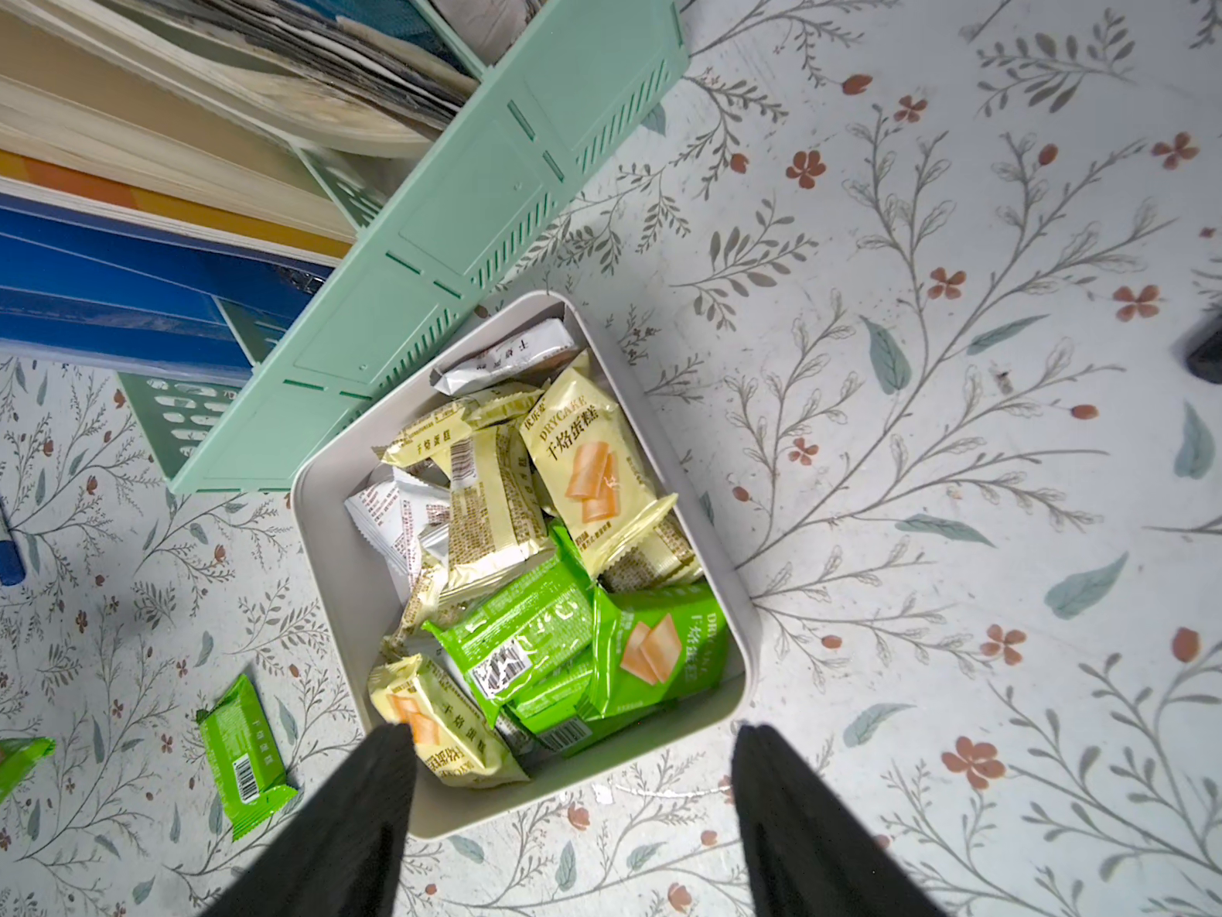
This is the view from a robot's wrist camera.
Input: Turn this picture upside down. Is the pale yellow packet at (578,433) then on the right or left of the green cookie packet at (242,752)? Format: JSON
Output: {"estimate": "left"}
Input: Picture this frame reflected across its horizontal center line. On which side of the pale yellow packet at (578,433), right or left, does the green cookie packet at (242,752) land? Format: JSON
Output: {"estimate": "left"}
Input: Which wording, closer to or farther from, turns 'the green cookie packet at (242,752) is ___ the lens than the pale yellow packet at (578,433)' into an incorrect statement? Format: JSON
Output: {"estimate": "closer to"}
